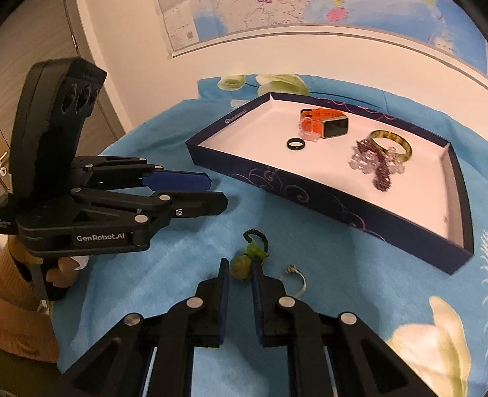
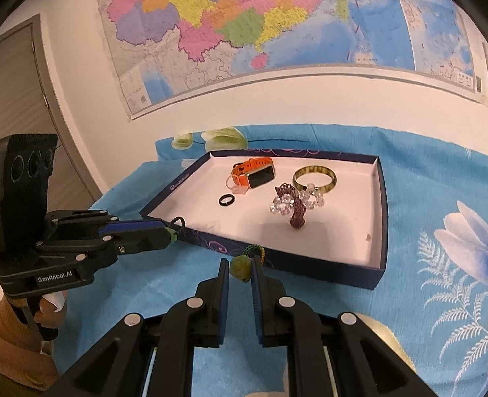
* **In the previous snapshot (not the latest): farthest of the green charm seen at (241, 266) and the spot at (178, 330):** green charm seen at (241, 266)
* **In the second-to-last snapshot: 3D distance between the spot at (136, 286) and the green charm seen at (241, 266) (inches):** 4
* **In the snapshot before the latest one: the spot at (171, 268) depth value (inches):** 6
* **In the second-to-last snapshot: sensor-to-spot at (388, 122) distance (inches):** 8
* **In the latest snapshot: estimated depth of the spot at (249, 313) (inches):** 6
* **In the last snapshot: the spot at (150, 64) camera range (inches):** 16
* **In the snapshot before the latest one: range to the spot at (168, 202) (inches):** 5
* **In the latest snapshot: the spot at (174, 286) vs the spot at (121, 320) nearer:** spot at (121, 320)
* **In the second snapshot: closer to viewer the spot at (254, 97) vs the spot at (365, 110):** spot at (365, 110)
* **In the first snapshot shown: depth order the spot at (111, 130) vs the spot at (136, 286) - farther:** spot at (111, 130)
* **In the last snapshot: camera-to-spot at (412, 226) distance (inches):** 6
